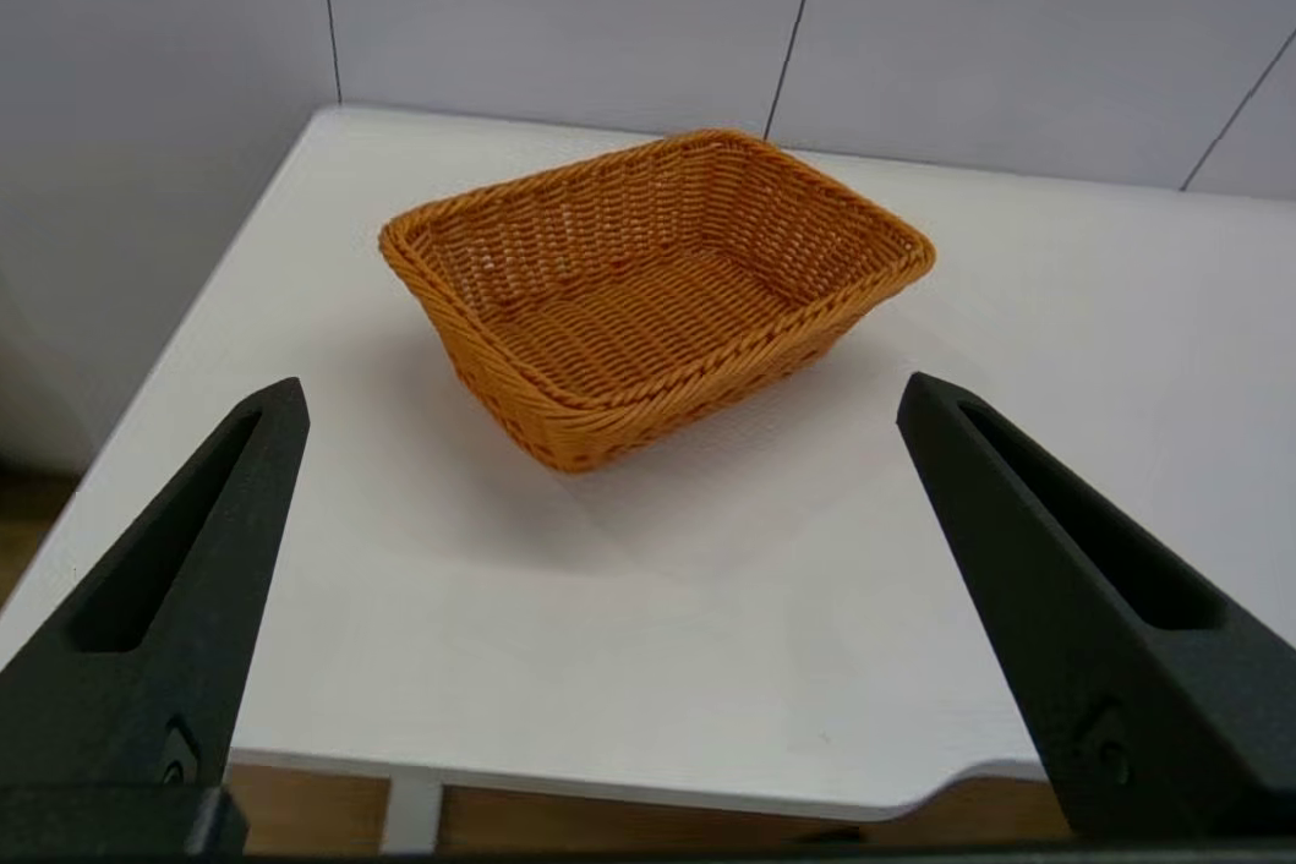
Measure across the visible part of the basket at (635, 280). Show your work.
True size ~ 18.4 cm
Edge pixels: (610, 154), (731, 402)
Apparent size = sqrt((731 - 610)**2 + (402 - 154)**2) = 276 px
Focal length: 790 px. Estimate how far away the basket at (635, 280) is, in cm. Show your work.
Distance = focal length * true size / apparent size = 790 * 18.4 / 276 = 52.7 cm
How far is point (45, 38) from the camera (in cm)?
73.4
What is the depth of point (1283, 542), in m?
0.456
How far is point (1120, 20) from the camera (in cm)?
66.1
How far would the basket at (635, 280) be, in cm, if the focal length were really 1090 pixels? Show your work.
Distance = focal length * true size / apparent size = 1090 * 18.4 / 276 = 72.7 cm
